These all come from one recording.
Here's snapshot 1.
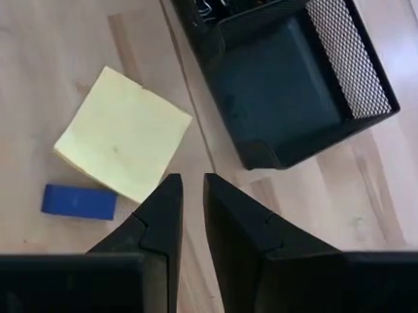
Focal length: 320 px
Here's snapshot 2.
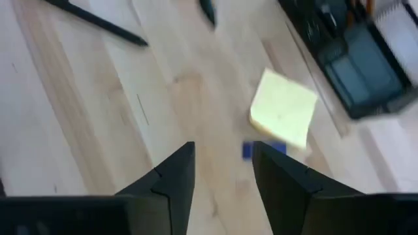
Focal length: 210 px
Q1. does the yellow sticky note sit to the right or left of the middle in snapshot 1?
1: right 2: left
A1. 2

